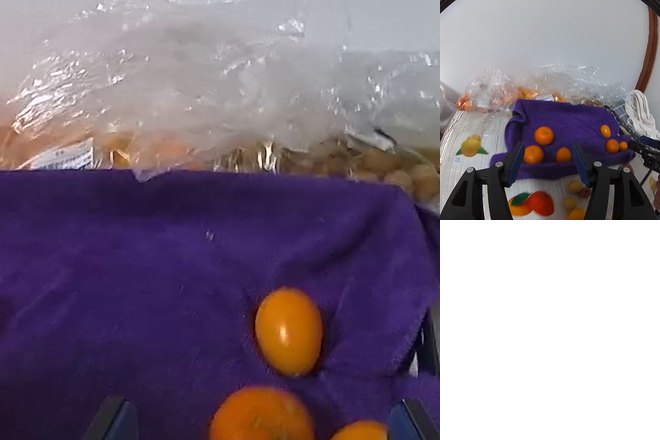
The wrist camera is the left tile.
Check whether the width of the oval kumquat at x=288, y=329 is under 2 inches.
yep
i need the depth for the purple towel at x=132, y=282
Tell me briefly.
About 11.0 inches from the camera.
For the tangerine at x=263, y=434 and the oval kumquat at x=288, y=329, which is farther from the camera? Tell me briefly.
The oval kumquat, I'd say.
